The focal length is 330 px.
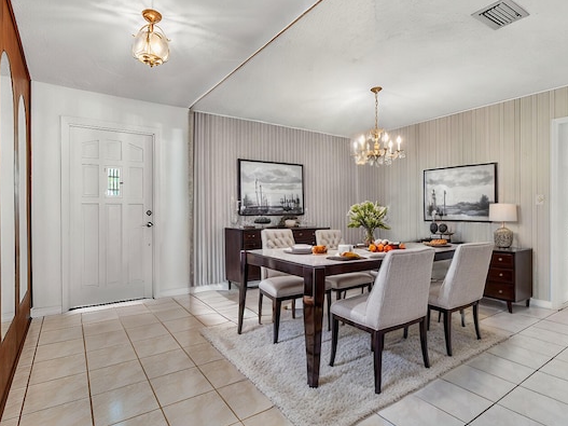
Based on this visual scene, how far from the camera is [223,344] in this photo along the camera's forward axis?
278 centimetres

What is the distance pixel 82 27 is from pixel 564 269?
18.7 ft

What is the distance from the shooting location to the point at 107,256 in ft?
13.0

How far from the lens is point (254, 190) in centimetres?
509

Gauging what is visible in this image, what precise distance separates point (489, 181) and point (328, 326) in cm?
308

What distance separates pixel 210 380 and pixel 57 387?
1.00 meters

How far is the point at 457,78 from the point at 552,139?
142 cm

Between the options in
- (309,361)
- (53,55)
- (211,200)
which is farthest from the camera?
(211,200)

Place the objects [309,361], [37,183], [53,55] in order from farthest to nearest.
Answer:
[37,183] → [53,55] → [309,361]

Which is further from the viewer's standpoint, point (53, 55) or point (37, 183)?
point (37, 183)

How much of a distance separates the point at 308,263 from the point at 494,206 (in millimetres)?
3177

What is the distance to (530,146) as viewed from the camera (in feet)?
13.7

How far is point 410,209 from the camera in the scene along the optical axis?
554 centimetres

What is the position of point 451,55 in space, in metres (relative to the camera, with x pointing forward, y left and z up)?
(3.09, -1.52, 1.44)

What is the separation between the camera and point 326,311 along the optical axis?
12.4 feet

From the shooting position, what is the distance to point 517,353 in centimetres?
278

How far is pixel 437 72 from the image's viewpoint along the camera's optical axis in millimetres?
3470

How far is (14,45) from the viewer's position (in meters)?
2.41

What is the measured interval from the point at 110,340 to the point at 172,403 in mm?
1293

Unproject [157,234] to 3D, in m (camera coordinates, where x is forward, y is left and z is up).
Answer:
(4.23, 1.67, -0.29)

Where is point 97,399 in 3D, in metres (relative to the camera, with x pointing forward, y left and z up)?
(1.97, 1.16, -1.16)

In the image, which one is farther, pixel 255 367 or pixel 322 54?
pixel 322 54
